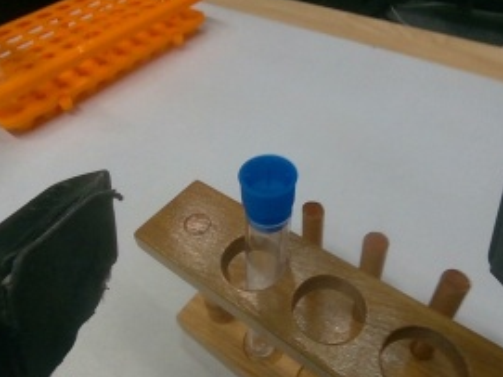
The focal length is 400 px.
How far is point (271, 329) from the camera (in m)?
0.121
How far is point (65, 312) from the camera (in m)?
0.068
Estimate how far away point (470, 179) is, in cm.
26.6
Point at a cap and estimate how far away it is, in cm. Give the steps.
Pixel: (268, 171)
Edge pixels: (267, 155), (267, 225)
Apparent span = 225 - 155 = 70 px
True span ≈ 2.0 cm
Distance from the camera = focal length * true span / apparent span = 400 * 2.0 / 70 = 11.4 cm
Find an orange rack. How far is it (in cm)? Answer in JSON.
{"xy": [65, 49], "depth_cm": 35.5}
